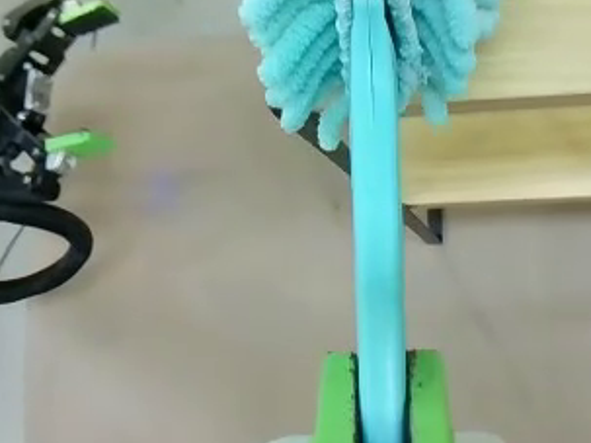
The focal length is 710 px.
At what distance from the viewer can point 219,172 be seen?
633mm

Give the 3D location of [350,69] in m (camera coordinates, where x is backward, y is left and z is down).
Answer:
(-0.142, -0.011, -0.031)

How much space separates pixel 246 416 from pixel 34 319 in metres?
0.256

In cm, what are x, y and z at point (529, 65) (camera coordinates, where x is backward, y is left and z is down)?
(-21.0, -7.3, -4.8)

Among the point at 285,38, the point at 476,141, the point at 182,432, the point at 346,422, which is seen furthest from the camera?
the point at 182,432

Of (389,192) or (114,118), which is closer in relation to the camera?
(389,192)

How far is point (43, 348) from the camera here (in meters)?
0.685

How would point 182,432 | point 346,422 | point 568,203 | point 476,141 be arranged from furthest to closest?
point 182,432, point 568,203, point 476,141, point 346,422

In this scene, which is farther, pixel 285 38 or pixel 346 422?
pixel 285 38

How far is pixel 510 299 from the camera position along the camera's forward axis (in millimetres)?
521

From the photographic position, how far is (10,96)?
531mm

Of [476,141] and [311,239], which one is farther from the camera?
[311,239]

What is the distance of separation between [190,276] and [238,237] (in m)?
0.059

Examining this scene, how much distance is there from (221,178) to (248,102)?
72mm

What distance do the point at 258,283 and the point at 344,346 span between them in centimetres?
9.3

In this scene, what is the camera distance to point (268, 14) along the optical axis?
14.6 cm

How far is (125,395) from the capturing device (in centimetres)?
64.1

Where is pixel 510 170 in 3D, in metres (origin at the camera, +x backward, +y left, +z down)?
(-0.384, -0.119, -0.028)

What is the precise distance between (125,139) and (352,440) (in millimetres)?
596

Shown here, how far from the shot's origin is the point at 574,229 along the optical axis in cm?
50.9

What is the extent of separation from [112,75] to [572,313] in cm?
48.9

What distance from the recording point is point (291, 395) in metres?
0.578

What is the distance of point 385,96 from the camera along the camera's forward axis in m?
0.134
